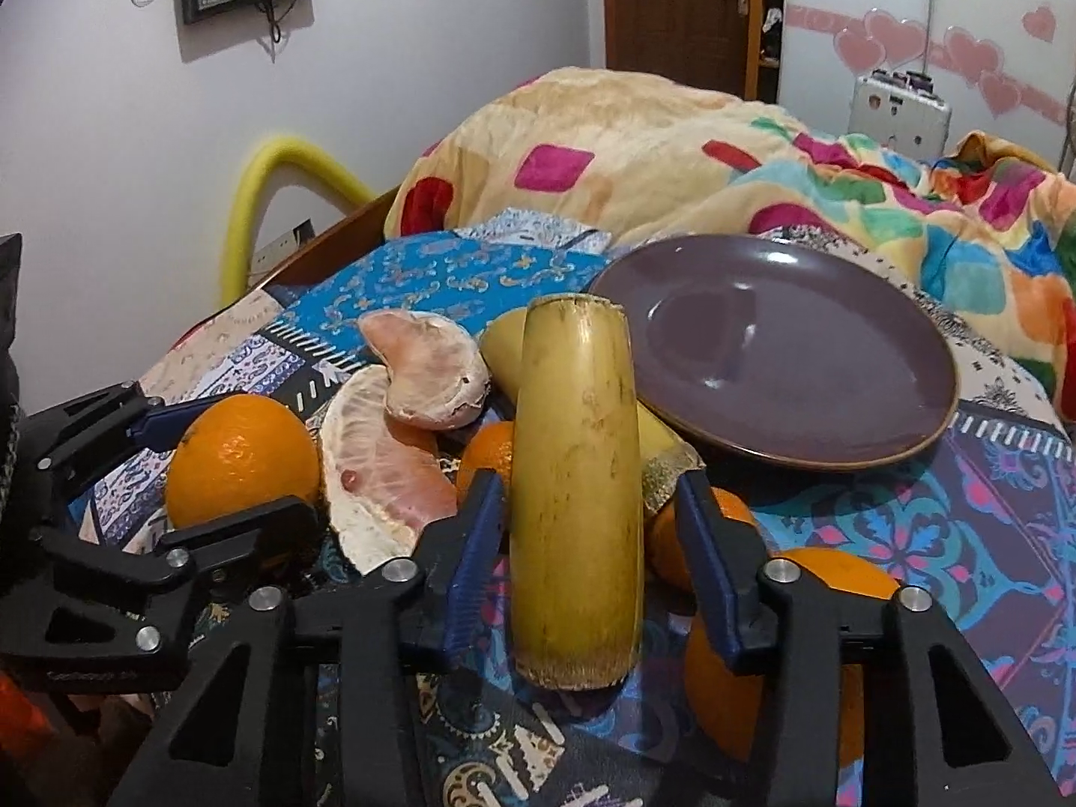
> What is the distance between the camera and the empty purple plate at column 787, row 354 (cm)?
21.6 cm.
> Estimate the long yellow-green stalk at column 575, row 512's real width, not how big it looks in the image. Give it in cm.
3.3 cm.
